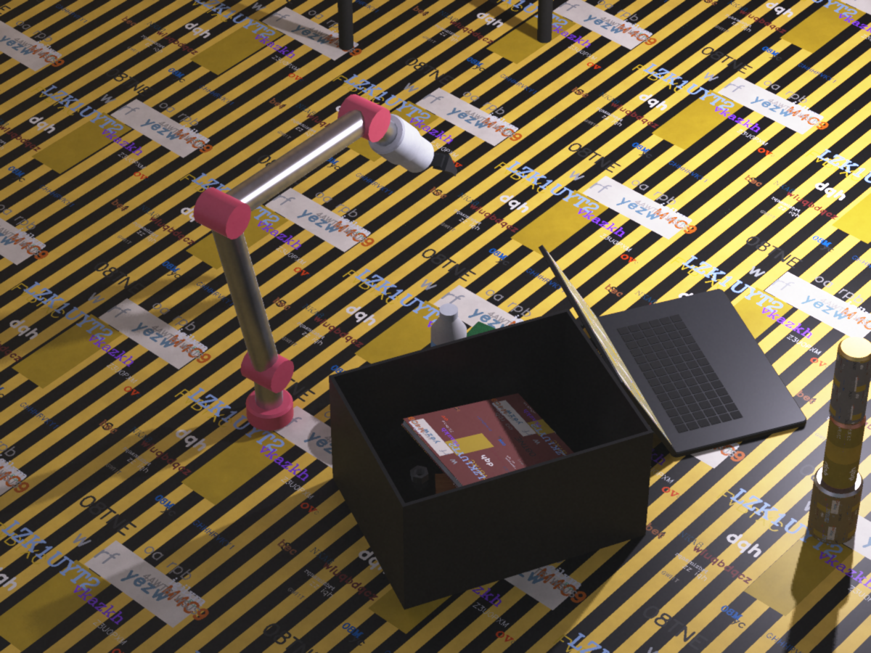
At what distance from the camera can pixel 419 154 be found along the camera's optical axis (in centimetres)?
413.9

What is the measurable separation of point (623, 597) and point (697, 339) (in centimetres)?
58.5

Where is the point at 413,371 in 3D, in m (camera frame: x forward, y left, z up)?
(3.930, 0.034, -0.069)

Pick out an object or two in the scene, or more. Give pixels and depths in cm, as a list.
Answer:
- book [485,438]: 389.6 cm

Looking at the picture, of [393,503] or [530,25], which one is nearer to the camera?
[393,503]

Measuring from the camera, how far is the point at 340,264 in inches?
173.44

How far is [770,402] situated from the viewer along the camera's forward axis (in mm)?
4129

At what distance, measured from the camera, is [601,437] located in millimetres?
3983

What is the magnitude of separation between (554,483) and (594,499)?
8.9 centimetres

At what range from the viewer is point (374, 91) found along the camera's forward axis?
15.670 feet

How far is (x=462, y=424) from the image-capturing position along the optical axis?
3906 millimetres

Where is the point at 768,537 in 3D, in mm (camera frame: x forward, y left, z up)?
(3921, -511, -325)

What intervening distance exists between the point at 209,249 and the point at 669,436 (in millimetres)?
903

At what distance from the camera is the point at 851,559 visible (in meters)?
3.887

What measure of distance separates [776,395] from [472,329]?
512 mm

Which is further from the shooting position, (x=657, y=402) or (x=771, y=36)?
(x=771, y=36)

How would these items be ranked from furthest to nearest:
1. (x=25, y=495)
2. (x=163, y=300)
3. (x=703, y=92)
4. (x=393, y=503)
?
(x=703, y=92)
(x=163, y=300)
(x=25, y=495)
(x=393, y=503)

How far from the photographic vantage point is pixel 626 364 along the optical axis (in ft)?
13.769
